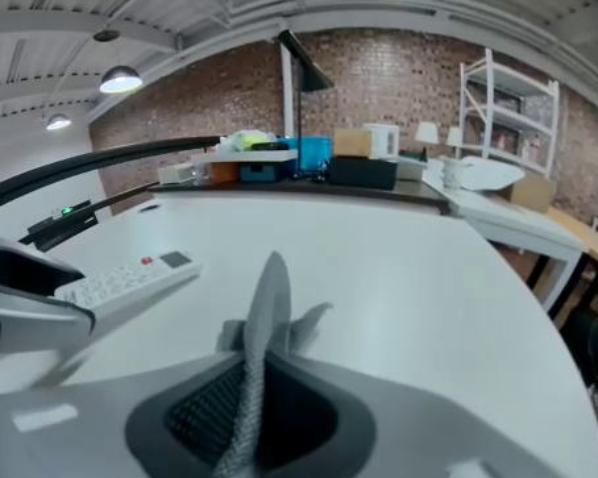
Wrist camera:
Between the spot at [173, 287] and the cloth @ [254, 362], the one that lies farther from the camera is the spot at [173, 287].
Between the spot at [177, 142] and the spot at [383, 121], the one lying at greater depth is the spot at [383, 121].
The camera is separated from the spot at [347, 134] by 58.1 cm.
The vector from the spot at [383, 121] to the spot at [249, 91] has a length of 178.9 cm.
As the crow flies, the cloth @ [254, 362] to the spot at [157, 200] is 57.4 cm.
The spot at [299, 106] lies at roughly 60.5 cm from the camera.
